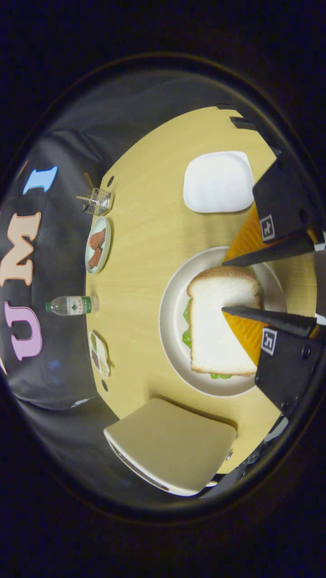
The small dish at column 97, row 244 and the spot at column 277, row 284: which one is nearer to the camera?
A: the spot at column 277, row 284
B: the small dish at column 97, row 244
A: the spot at column 277, row 284
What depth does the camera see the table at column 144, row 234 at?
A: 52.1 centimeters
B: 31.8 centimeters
B: 31.8 centimeters
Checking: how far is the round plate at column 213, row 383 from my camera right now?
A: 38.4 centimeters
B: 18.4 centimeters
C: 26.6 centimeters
B: 18.4 centimeters
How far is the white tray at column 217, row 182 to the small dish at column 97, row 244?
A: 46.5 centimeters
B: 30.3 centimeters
A: 46.5 centimeters
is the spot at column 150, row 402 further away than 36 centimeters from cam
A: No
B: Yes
A: No
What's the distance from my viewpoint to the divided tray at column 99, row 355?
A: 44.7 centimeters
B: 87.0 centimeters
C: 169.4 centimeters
A: 44.7 centimeters
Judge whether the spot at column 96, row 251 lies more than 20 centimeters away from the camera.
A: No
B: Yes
B: Yes
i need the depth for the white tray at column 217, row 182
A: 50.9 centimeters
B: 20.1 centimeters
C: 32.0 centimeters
B: 20.1 centimeters
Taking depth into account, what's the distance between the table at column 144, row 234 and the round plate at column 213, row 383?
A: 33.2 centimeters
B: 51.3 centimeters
A: 33.2 centimeters
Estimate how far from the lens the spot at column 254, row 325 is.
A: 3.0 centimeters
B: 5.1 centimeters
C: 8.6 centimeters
C: 8.6 centimeters
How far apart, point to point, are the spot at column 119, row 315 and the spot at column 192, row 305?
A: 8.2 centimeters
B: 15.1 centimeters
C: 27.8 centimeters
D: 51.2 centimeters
C: 27.8 centimeters
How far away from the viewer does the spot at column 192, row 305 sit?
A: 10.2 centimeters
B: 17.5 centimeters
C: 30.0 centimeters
B: 17.5 centimeters
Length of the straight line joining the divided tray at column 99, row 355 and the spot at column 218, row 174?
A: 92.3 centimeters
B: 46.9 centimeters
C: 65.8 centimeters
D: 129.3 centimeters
C: 65.8 centimeters
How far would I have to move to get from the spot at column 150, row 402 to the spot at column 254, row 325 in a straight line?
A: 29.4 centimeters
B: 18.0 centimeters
A: 29.4 centimeters
